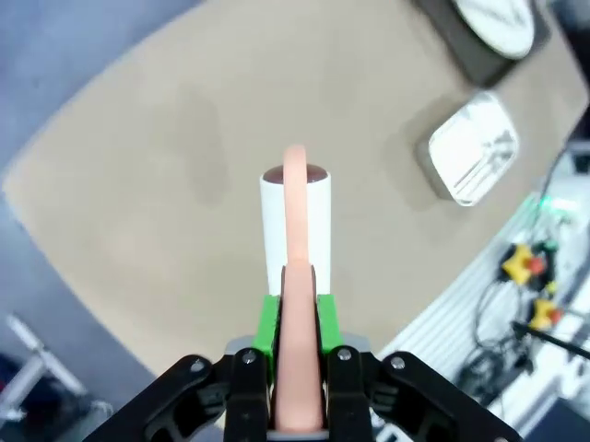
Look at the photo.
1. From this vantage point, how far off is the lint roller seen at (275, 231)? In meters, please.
I'd say 0.192 meters.
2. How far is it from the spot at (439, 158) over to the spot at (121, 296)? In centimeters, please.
Straight line: 53.2 centimeters.
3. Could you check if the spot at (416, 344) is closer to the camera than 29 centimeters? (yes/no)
no
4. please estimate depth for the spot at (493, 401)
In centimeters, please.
Around 76.9 centimeters.
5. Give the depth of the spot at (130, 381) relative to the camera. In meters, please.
1.150 meters or so.
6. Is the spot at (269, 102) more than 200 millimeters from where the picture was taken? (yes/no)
yes
